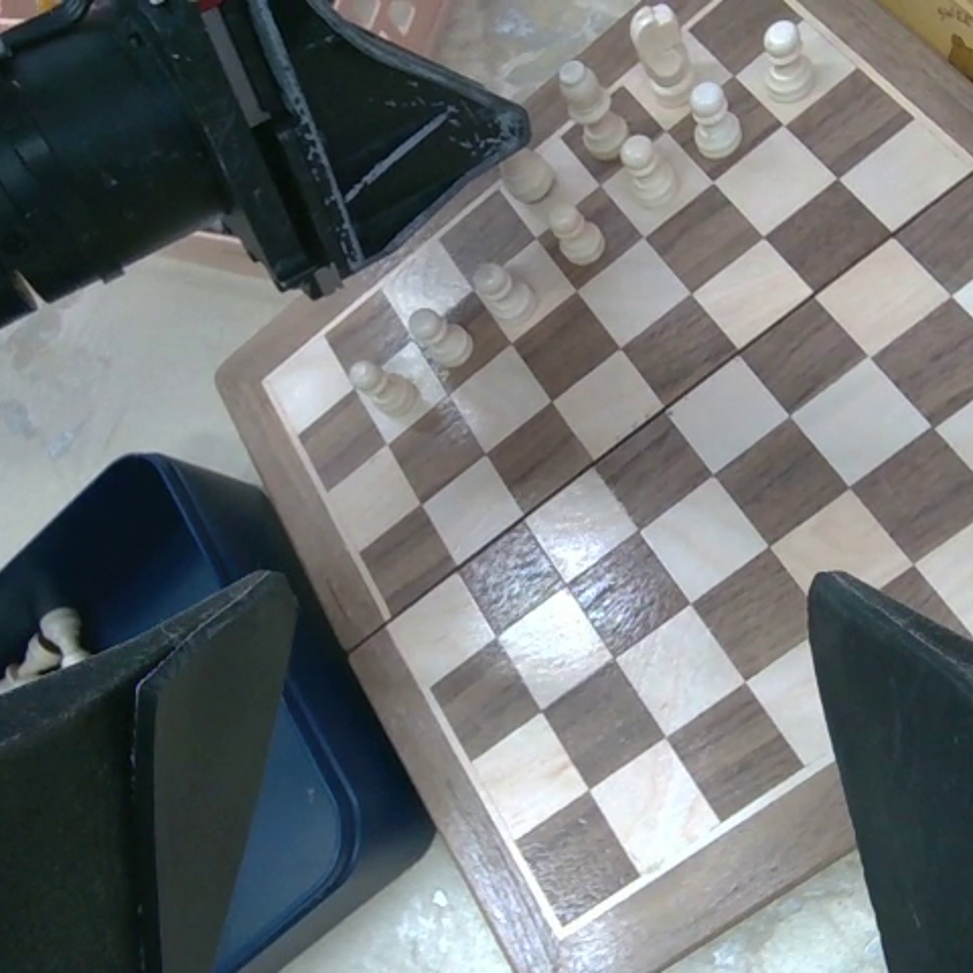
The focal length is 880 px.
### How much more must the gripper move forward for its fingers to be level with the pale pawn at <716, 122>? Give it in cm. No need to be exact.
20

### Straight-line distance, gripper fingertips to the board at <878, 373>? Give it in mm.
171

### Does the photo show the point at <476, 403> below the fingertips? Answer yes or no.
No.

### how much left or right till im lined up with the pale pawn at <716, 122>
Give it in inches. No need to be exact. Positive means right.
+2

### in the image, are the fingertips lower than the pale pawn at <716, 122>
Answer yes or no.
Yes.

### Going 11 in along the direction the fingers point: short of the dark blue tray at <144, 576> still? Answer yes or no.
No.

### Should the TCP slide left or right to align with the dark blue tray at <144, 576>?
left

